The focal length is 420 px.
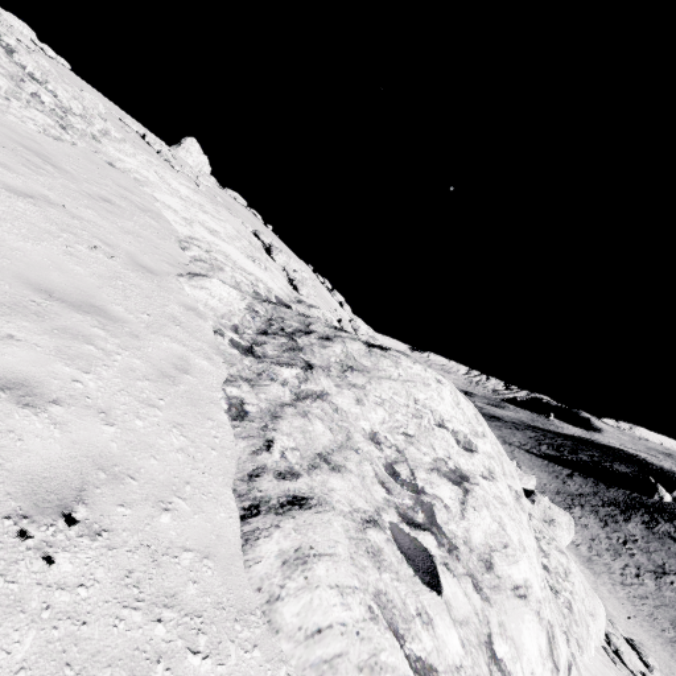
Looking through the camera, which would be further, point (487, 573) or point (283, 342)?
point (283, 342)

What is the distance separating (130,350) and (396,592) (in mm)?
4214

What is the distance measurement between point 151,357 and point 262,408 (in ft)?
5.47

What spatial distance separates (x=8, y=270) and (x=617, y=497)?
69051 millimetres

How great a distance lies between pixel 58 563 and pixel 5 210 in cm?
579

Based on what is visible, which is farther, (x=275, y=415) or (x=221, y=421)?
(x=275, y=415)

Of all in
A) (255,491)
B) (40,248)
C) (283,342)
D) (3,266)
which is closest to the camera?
(255,491)

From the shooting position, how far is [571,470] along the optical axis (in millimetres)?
63162

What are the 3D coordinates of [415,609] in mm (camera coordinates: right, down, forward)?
(839, 2953, 4613)

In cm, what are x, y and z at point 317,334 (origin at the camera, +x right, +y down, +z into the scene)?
(-45, -7, 927)

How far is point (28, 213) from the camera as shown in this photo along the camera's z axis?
6.63m

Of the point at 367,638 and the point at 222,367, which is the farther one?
the point at 222,367

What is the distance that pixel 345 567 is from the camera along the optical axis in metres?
4.31

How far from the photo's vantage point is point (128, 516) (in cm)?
345

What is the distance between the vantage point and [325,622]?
12.2ft

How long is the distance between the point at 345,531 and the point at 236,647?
5.74ft

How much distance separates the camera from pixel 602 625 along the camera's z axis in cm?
1365

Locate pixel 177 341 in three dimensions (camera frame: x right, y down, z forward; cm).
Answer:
(-242, 5, 637)

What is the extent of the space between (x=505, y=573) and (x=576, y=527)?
46.6m

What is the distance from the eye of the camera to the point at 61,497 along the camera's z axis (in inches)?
125

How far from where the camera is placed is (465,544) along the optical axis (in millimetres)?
6572

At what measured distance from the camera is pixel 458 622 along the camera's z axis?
522 cm

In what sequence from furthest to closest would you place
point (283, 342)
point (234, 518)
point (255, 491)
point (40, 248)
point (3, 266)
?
point (283, 342) → point (40, 248) → point (3, 266) → point (255, 491) → point (234, 518)
